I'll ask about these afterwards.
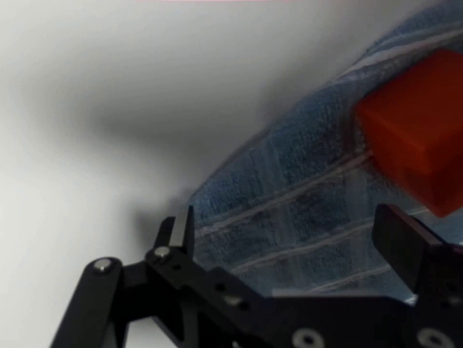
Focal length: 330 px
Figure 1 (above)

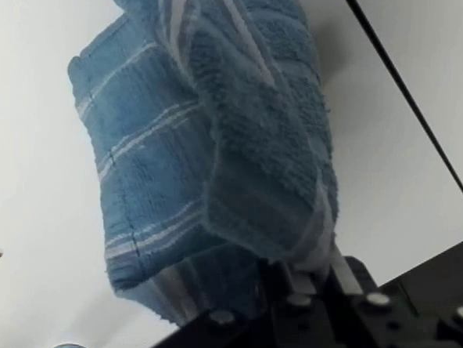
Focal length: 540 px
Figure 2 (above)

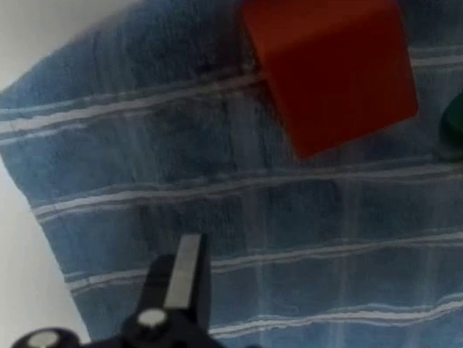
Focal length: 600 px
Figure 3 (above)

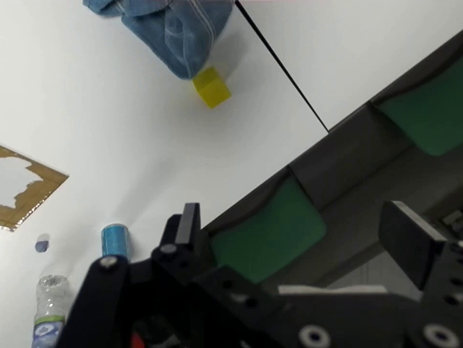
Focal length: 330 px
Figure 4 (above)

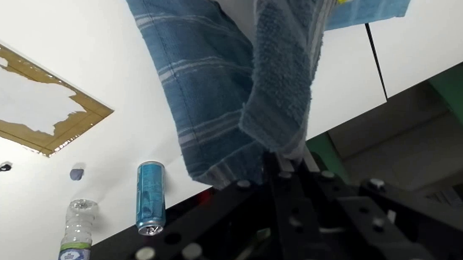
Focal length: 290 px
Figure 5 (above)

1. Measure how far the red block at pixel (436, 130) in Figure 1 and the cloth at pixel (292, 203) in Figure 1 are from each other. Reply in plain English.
The cloth at pixel (292, 203) in Figure 1 lies at a distance from the red block at pixel (436, 130) in Figure 1 of about 8.1 cm.
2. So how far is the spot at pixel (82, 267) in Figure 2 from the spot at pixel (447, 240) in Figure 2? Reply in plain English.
Measured in 3D, the distance from the spot at pixel (82, 267) in Figure 2 to the spot at pixel (447, 240) in Figure 2 is 49.2 cm.
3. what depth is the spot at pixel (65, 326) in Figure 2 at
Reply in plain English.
Looking through the camera, the spot at pixel (65, 326) in Figure 2 is about 72.7 cm away.
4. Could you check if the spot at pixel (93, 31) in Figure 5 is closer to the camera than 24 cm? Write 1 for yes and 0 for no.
0
